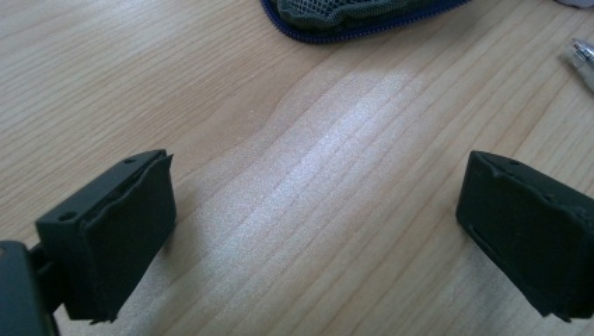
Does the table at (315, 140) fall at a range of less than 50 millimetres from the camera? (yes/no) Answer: no
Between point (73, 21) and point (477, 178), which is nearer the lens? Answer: point (477, 178)
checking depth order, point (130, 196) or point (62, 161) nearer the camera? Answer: point (130, 196)
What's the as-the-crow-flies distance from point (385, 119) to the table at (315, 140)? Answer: approximately 28 millimetres
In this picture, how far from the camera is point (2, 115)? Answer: approximately 111 millimetres
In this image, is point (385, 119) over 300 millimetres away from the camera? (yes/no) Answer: no
